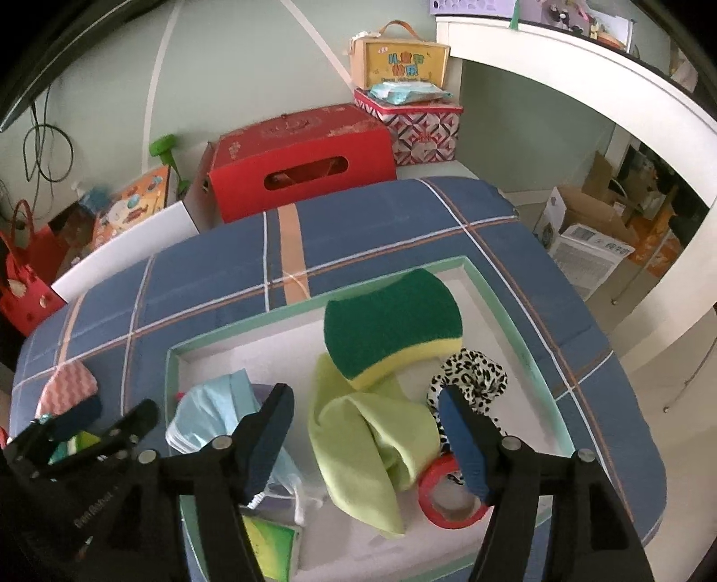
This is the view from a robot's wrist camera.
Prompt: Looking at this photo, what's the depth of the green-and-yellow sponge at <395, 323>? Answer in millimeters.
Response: 189

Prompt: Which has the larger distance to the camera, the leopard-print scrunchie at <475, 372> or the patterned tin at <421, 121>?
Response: patterned tin

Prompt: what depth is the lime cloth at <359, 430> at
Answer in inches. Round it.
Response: 6

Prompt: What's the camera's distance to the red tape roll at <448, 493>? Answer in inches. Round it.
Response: 6

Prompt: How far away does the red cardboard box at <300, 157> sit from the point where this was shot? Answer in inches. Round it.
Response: 16

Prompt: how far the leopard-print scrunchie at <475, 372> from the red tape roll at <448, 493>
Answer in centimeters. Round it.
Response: 9

